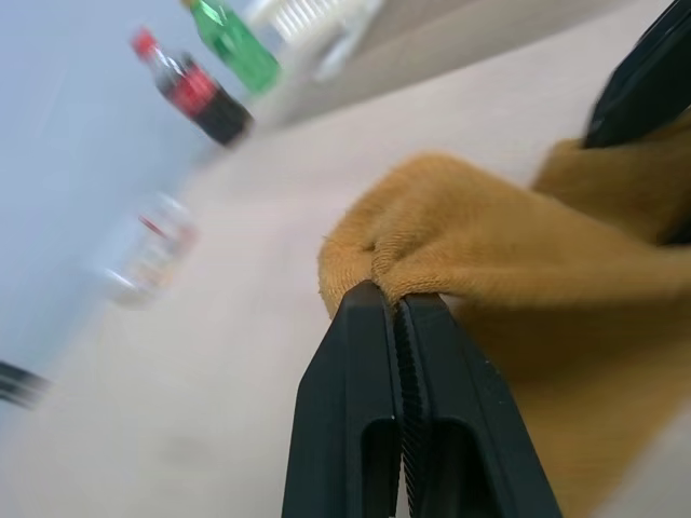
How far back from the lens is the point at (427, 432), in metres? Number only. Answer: 0.062
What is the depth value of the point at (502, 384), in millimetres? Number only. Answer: 66
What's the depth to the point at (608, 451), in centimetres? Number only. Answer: 10.5
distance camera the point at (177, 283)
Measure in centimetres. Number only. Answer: 42.6
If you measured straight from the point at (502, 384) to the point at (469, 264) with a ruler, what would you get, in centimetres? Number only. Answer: 3.3
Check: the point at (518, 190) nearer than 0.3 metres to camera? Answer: Yes
